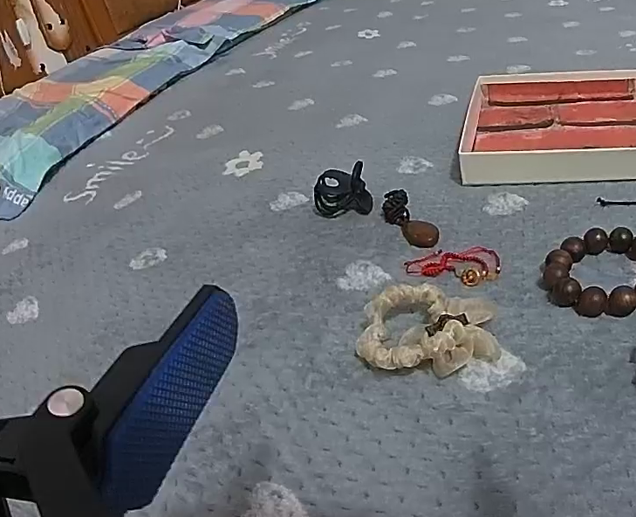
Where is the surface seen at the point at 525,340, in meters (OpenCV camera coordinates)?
(0.126, 0.055, 0.320)

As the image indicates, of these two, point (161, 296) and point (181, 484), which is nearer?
point (181, 484)

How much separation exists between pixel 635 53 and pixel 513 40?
0.794ft

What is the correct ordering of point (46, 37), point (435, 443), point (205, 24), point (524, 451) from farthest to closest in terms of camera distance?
1. point (205, 24)
2. point (46, 37)
3. point (435, 443)
4. point (524, 451)

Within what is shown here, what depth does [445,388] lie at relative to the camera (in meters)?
0.308

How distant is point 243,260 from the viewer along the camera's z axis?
0.465 meters

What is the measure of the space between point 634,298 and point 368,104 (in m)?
0.516

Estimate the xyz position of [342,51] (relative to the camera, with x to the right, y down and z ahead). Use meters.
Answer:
(0.040, -0.406, 1.014)

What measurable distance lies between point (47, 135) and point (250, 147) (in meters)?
0.356

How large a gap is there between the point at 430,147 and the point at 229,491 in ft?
1.436

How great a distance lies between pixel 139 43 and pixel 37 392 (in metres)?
0.993

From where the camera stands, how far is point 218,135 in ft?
2.420

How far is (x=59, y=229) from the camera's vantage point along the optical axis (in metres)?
0.589

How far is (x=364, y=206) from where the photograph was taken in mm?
495

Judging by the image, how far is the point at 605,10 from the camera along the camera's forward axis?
3.133 ft

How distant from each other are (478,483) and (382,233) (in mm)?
256

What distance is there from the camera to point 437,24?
3.509ft

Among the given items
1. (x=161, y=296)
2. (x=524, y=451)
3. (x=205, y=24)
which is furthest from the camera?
(x=205, y=24)

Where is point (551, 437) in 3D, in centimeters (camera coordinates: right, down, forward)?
(11.6, 10.0, 25.8)

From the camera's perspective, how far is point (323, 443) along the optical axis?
11.69 inches

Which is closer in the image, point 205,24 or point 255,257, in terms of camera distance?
point 255,257

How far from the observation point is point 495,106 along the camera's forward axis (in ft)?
2.131

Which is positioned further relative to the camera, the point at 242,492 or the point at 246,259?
the point at 246,259
